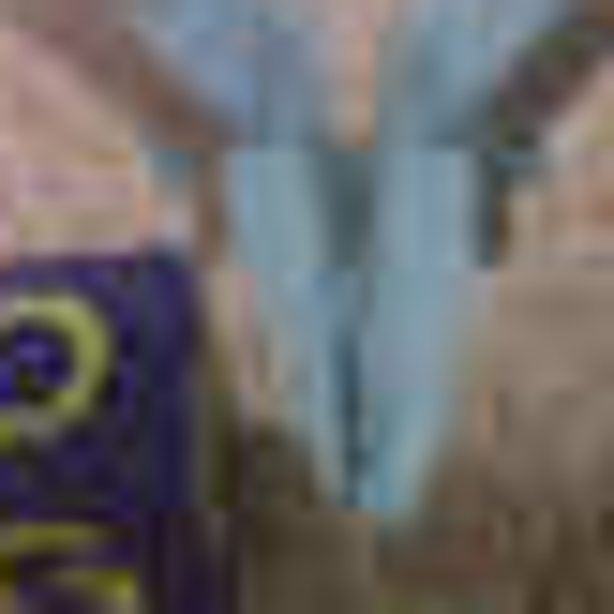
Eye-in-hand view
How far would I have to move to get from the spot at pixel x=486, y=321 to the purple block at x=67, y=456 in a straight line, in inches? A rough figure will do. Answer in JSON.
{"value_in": 3}
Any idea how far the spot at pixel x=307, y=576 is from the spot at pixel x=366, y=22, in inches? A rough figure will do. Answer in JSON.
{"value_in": 4}
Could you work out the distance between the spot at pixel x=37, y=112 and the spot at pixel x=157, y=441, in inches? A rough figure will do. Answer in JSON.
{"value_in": 4}
